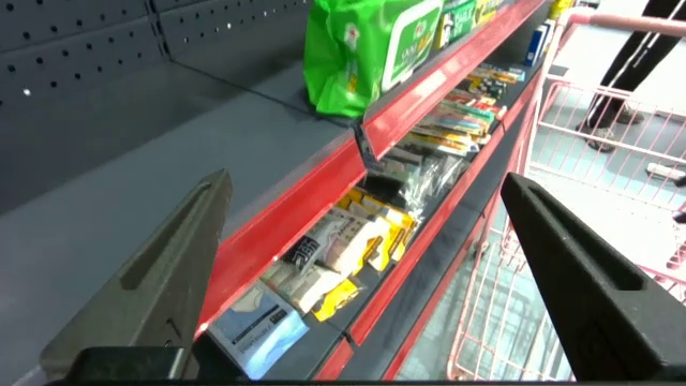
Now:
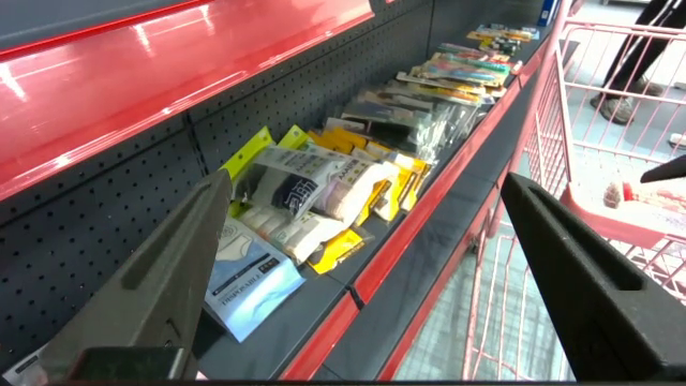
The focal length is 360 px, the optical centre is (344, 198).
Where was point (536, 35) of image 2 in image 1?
[521, 77]
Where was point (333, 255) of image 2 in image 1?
[332, 303]
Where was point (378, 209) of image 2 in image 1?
[372, 260]
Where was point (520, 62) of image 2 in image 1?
[504, 107]
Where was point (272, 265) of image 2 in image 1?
[281, 316]
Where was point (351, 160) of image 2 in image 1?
[348, 218]
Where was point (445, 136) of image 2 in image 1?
[432, 188]
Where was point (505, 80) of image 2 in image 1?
[489, 127]
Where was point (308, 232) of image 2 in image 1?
[311, 285]
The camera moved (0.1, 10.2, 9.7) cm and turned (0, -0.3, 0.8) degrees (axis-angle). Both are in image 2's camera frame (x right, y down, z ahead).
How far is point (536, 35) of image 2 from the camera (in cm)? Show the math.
Match in image 1: (521, 77)
Lens distortion: small
With the camera's turn undone = (521, 77) rotated by (0, 0.3, -0.8) degrees = (522, 74)
Shift in y = 74 - 35 = 39 px
Pixels from centre = 74 - 198 = -124 px
Depth = (focal length * move down - pixels from centre * move ahead) / shift = (360 * 10.2 - (-124) * 9.7) / 39 = (3672 - (-1202.8)) / 39 = 4874.8 / 39 = 125.0 cm
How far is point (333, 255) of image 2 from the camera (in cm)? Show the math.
Match in image 1: (332, 303)
Lens distortion: small
With the camera's turn undone = (332, 303) rotated by (0, 0.3, -0.8) degrees = (335, 303)
Shift in y = 303 - 255 = 48 px
Pixels from centre = 303 - 198 = 105 px
Depth = (focal length * move down - pixels from centre * move ahead) / shift = (360 * 10.2 - 105 * 9.7) / 48 = (3672 - 1018.5) / 48 = 2653.5 / 48 = 55.3 cm
